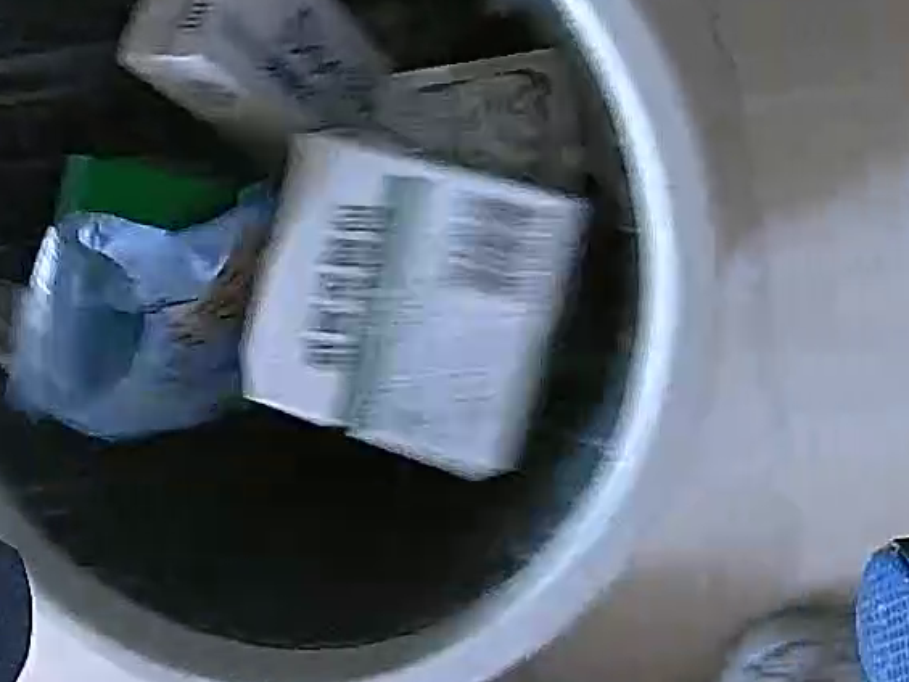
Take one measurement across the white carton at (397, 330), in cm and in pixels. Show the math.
Real size: about 6.8 cm
Edges: (365, 440), (446, 164)
Apparent size = sqrt((446 - 365)^2 + (440 - 164)^2) = 288 px
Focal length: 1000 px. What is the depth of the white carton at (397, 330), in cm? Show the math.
Depth = focal length * real size / apparent size = 1000 * 6.8 / 288 = 23.6 cm
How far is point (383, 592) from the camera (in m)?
0.277
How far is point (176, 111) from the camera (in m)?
0.328
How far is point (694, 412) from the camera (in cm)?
20.8
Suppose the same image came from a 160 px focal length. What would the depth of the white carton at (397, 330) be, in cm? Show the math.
Depth = focal length * real size / apparent size = 160 * 6.8 / 288 = 3.8 cm
